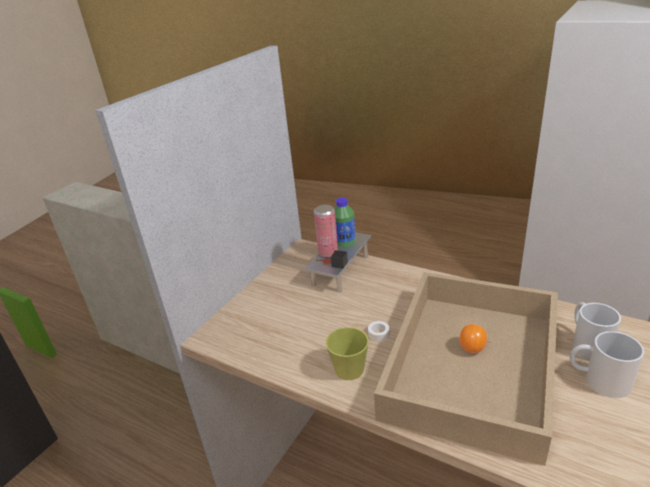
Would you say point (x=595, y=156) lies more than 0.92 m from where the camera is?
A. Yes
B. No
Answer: A
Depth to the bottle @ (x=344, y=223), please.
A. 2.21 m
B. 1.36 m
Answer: B
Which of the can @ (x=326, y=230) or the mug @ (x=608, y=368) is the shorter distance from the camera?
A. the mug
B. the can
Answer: A
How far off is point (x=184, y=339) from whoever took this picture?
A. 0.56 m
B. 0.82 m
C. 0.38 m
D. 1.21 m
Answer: D
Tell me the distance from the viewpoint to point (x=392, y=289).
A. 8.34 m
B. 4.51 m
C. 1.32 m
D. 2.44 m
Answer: C
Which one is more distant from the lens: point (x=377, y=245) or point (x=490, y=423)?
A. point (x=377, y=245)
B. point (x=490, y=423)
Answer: A
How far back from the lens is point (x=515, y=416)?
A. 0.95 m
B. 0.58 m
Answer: A
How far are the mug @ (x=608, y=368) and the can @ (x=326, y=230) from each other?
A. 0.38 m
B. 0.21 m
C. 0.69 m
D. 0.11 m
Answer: C
